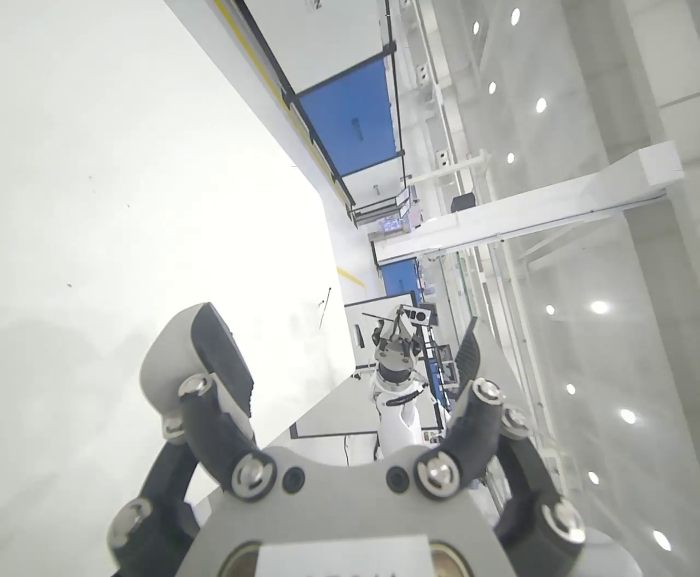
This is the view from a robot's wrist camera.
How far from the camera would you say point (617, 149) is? About 285.8 cm
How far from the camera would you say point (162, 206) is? About 25.1 cm
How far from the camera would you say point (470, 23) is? About 458.4 cm
